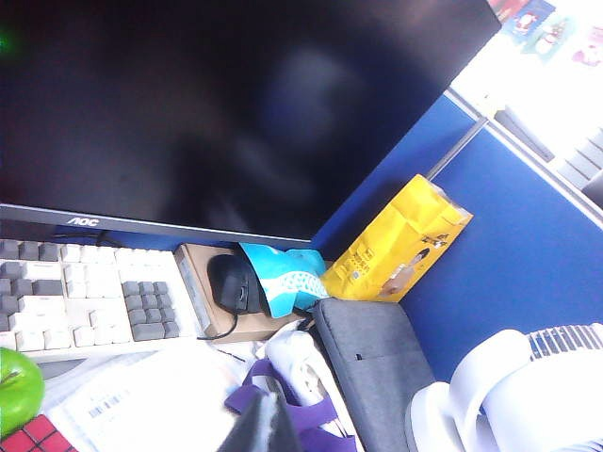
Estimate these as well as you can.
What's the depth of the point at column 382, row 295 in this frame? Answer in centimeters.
81.0
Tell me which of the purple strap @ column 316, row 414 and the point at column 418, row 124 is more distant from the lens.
point at column 418, row 124
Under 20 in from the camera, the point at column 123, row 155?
yep
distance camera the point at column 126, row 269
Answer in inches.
21.2
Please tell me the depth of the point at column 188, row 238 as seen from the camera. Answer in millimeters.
686
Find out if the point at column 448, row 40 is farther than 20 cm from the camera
yep
